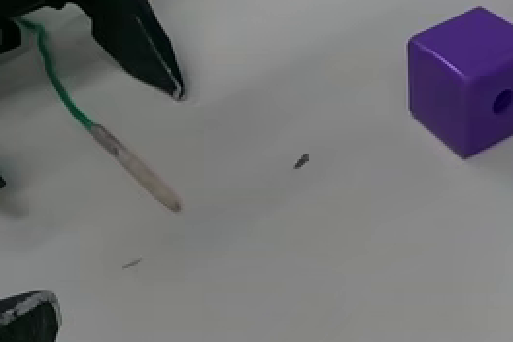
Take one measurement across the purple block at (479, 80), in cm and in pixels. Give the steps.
True size ≈ 3.7 cm
Endpoints: (449, 20), (506, 135)
Size in the image = sqrt((506 - 449)^2 + (135 - 20)^2) = 128 px
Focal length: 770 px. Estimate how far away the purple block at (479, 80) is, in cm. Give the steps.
Distance from the camera = focal length * true size / size in the image = 770 * 3.7 / 128 = 22.3 cm
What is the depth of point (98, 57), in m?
0.297
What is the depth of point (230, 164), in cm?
24.2
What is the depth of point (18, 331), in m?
0.088
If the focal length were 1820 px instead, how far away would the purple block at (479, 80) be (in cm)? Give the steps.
Distance from the camera = focal length * true size / size in the image = 1820 * 3.7 / 128 = 52.6 cm
